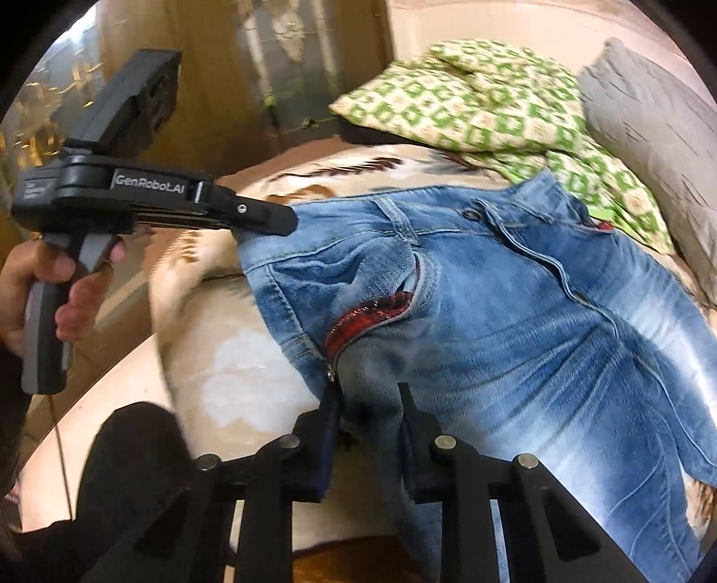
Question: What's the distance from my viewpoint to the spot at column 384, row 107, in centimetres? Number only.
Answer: 40.7

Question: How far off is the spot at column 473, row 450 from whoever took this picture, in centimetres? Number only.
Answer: 6.9

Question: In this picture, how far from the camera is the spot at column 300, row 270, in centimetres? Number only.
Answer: 14.3

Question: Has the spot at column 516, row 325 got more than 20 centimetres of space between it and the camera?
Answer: No

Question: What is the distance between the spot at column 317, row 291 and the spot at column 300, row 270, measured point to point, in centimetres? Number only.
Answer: 1.8

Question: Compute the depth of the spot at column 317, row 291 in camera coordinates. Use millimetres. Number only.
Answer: 135

